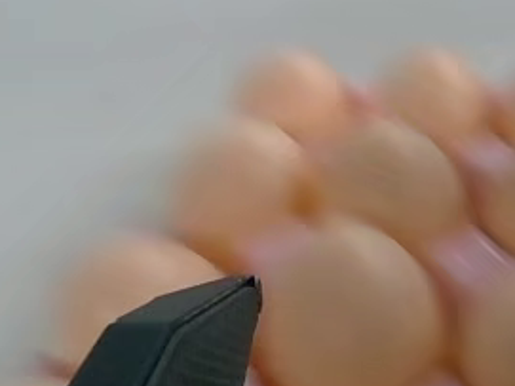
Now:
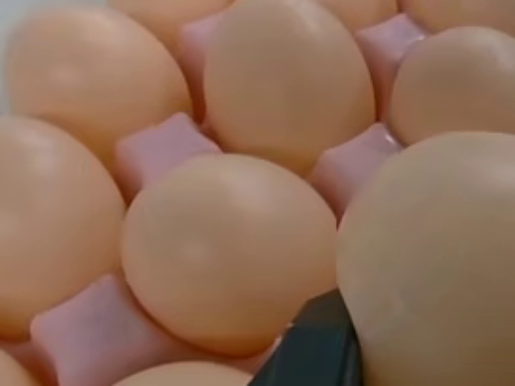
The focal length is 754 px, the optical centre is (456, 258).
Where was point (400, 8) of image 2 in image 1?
[474, 215]
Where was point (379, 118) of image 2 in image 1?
[453, 362]
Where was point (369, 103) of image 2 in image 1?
[439, 347]
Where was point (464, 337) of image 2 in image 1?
out of view
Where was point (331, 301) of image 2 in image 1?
on the gripper
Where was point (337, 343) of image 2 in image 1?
on the gripper
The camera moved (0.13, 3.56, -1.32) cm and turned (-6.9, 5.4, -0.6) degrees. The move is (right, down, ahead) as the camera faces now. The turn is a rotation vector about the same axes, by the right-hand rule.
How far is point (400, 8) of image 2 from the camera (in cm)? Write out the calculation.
In image 1: (474, 215)
Lens distortion: small
With the camera's turn undone = (474, 215) rotated by (6.9, -5.4, 0.6) degrees = (403, 122)
Shift in y = 122 − 8 = 114 px
Pixels from centre = 122 − 258 = -136 px
Depth = (focal length × move down − pixels from centre × move ahead) / shift = (754 × 3.56 − (-136) × (-1.32)) / 114 = (2684.24 − 179.52) / 114 = 2504.72 / 114 = 22.0 cm
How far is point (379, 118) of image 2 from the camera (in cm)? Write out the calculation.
In image 1: (453, 362)
Lens distortion: small
With the camera's turn undone = (453, 362) rotated by (6.9, -5.4, 0.6) degrees = (381, 270)
Shift in y = 270 − 118 = 152 px
Pixels from centre = 270 − 258 = 12 px
Depth = (focal length × move down − pixels from centre × move ahead) / shift = (754 × 3.56 − 12 × (-1.32)) / 152 = (2684.24 − (-15.84)) / 152 = 2700.08 / 152 = 17.8 cm
